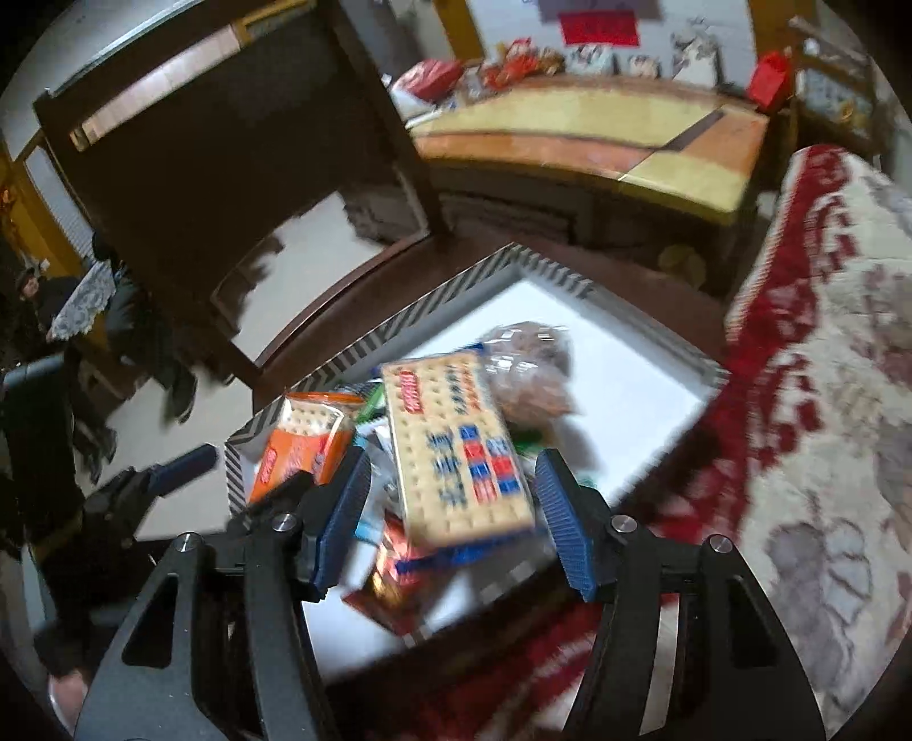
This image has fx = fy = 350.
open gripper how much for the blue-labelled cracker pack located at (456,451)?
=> 5.6 cm.
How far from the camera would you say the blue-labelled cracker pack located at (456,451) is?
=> 16.2 cm.
